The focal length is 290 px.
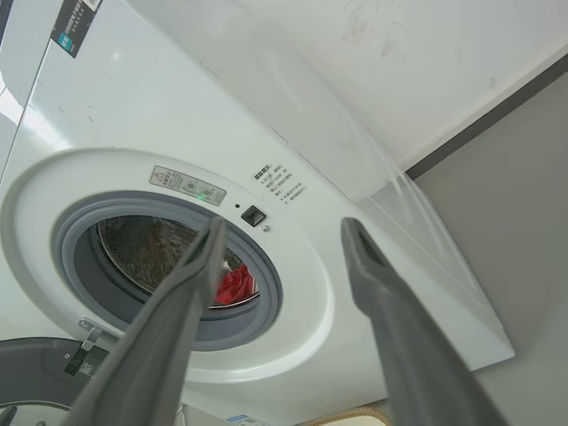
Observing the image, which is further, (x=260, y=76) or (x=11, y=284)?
(x=11, y=284)

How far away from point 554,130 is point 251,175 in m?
0.780

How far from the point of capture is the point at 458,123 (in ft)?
2.756

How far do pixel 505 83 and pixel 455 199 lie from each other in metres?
0.337

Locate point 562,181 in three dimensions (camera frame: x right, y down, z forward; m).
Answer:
(0.570, -0.065, 0.583)

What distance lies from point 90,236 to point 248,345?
32.5 cm

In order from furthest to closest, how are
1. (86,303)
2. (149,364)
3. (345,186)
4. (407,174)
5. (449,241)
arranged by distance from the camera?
(407,174)
(449,241)
(86,303)
(345,186)
(149,364)

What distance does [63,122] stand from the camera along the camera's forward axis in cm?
27.1

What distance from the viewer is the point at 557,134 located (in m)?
0.653

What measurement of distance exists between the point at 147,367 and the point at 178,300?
19mm

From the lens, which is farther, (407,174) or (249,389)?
(407,174)

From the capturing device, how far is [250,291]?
24.42 inches

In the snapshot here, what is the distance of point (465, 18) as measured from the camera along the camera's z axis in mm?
685

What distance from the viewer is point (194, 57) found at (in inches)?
9.17

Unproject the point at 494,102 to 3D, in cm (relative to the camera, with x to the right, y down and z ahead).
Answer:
(57.4, -30.2, 78.4)

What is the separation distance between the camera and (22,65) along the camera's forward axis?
0.802ft

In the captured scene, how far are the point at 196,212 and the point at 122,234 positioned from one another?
0.344 meters

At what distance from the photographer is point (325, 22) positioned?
720 mm

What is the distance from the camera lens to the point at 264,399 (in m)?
0.602

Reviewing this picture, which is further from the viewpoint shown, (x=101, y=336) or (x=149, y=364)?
(x=101, y=336)

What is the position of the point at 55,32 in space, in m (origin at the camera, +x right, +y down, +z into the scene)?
(-0.188, -0.149, 0.226)

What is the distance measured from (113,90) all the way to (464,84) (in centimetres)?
86.0

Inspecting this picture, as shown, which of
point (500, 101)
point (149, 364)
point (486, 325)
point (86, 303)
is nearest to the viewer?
point (149, 364)
